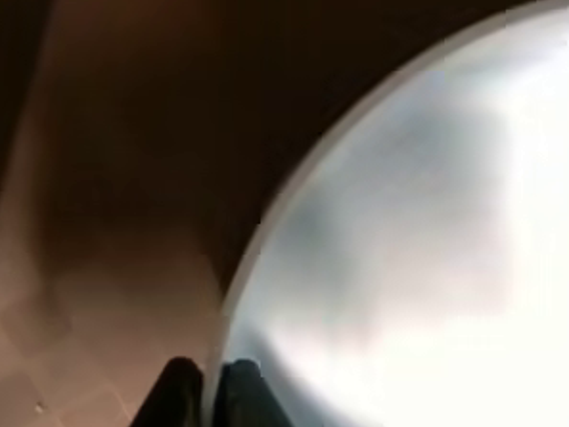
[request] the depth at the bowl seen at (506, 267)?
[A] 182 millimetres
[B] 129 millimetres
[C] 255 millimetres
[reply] B
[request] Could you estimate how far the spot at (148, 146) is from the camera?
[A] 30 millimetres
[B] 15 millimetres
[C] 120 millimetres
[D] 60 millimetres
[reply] C
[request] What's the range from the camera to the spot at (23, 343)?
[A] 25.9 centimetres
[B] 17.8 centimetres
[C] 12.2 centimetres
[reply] C
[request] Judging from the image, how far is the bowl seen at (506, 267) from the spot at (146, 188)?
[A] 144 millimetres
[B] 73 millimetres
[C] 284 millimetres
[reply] B
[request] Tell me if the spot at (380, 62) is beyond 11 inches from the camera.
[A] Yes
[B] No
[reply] B
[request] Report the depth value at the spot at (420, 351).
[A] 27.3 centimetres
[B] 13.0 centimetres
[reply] B
